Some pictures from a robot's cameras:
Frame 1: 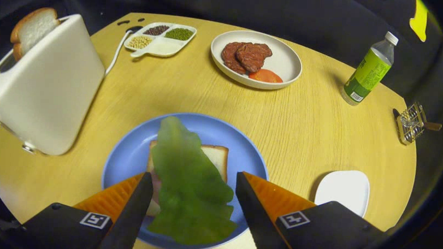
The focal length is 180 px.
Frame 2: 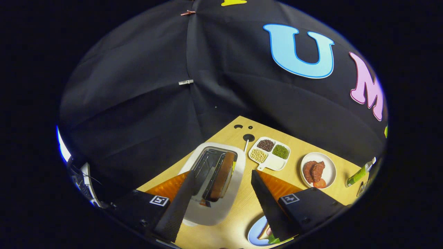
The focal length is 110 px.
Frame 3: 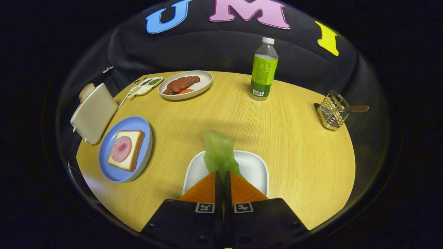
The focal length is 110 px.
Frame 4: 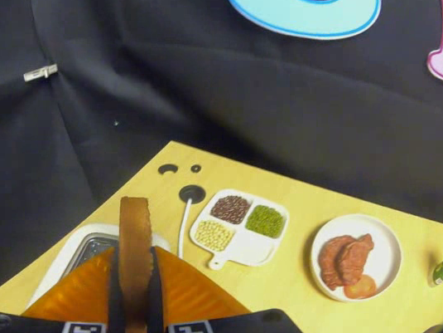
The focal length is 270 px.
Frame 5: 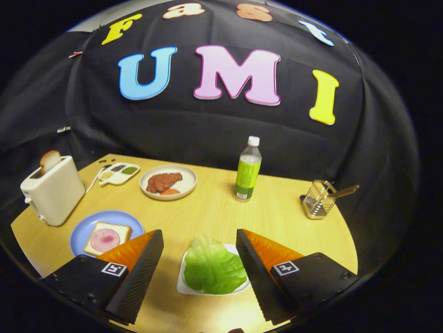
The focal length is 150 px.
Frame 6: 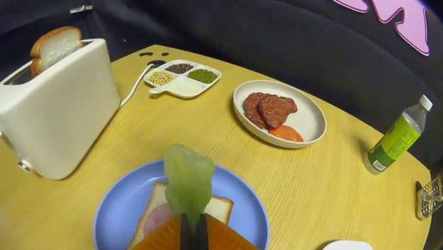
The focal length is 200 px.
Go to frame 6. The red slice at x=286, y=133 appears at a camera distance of 14 inches.
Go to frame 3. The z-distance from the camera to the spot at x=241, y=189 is 4 inches.
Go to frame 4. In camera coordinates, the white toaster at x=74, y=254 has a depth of 10 inches.
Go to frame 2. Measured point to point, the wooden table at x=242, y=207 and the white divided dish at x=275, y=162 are 9 inches apart.
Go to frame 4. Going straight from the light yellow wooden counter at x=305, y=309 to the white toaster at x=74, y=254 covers 14 inches.
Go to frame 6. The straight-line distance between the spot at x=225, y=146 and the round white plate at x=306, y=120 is 8 inches.
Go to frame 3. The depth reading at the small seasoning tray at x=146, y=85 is 16 inches.
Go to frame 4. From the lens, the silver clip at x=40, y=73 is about 22 inches away.
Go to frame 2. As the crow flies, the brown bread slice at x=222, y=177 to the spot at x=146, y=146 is 26 inches.
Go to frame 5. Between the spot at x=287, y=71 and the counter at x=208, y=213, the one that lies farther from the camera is the spot at x=287, y=71.
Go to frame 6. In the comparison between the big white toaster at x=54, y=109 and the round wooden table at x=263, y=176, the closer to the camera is the big white toaster.
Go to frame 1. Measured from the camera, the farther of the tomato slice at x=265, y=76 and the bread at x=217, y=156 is the tomato slice.
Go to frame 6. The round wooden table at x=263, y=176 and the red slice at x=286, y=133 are 5 inches apart.
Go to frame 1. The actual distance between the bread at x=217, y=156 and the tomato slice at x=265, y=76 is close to 9 inches.
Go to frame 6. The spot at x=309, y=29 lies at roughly 17 inches from the camera.
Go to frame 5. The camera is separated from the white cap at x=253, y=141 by 15 inches.
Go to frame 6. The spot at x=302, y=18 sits 17 inches from the camera.
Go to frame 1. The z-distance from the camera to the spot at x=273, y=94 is 13 inches.
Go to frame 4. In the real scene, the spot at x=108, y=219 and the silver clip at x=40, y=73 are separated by 19 inches, point to point.
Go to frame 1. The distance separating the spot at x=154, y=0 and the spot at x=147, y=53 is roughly 14 inches.
